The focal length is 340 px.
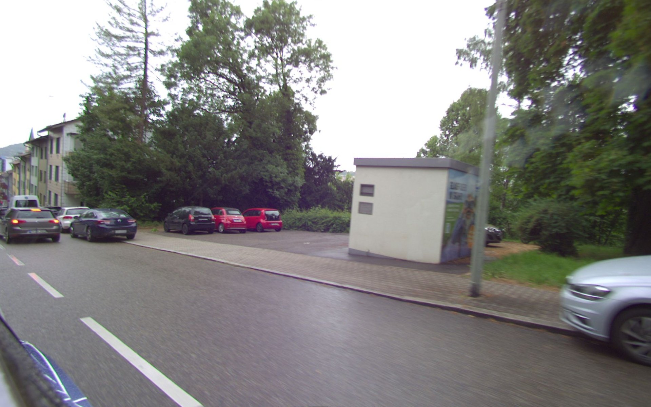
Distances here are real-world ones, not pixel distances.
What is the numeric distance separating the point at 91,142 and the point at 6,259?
68.3 feet

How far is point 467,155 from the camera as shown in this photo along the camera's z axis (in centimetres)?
2297

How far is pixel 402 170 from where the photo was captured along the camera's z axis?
9.71 metres

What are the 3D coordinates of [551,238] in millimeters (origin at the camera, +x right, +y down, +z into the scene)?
(7270, 1122, 10657)

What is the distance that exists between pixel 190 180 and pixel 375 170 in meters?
20.8

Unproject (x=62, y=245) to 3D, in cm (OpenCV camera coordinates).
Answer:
(-1033, 167, 1356)

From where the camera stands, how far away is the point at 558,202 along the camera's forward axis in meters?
10.8

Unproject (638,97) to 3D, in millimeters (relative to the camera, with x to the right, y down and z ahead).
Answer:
(7715, -2473, 8215)

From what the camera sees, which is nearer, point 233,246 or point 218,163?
point 233,246

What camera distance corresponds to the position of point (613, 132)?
10630 mm

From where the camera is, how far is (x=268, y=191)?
30.6 metres

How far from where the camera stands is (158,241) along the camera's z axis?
50.4ft

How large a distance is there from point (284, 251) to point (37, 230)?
9.68 meters

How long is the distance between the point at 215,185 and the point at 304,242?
1067 cm

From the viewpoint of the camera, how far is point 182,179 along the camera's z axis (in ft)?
73.3

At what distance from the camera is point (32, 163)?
49.4 metres

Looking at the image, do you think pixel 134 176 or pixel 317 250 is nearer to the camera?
pixel 317 250

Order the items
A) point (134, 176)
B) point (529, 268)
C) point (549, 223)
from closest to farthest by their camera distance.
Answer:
point (529, 268) → point (549, 223) → point (134, 176)

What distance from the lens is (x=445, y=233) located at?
890 cm

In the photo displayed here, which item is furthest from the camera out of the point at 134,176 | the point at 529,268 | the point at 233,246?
the point at 134,176

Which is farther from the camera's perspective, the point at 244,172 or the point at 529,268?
the point at 244,172

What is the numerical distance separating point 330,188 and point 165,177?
64.5ft

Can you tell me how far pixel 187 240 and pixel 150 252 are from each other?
3.55m
